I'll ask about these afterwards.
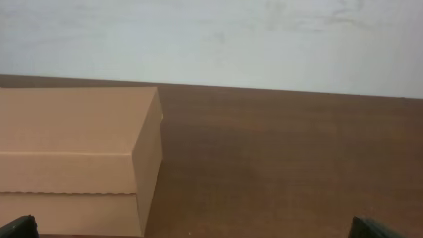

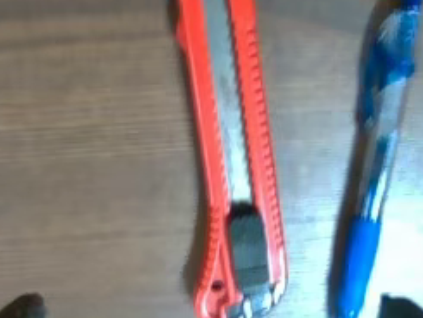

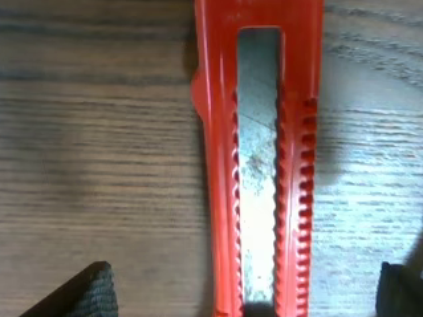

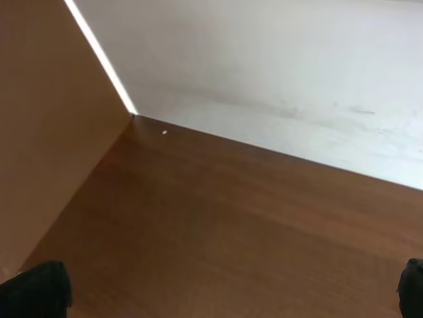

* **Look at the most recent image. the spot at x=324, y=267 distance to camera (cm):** 56.3
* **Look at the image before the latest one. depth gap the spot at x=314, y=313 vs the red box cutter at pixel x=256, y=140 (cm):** 3.8
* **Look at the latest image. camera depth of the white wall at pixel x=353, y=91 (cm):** 50.6
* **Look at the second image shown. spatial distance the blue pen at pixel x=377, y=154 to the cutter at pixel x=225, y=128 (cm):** 5.8
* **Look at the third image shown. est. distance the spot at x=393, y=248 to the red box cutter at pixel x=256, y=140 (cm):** 5.7
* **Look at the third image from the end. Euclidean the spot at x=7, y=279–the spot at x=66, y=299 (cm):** 2.3
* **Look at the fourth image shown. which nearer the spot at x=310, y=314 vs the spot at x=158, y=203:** spot at x=310, y=314
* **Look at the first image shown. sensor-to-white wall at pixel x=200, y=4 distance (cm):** 56.9
